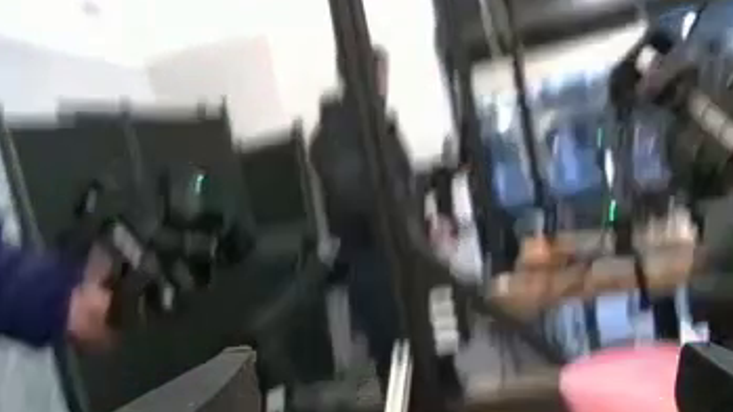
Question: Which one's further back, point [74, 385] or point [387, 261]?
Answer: point [74, 385]

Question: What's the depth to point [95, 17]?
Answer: roughly 3.99 meters

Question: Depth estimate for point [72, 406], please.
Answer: roughly 2.75 meters

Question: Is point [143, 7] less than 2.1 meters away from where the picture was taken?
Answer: no

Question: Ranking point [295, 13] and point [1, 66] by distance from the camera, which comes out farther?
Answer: point [295, 13]

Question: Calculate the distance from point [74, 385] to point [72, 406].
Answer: roughly 0.09 meters

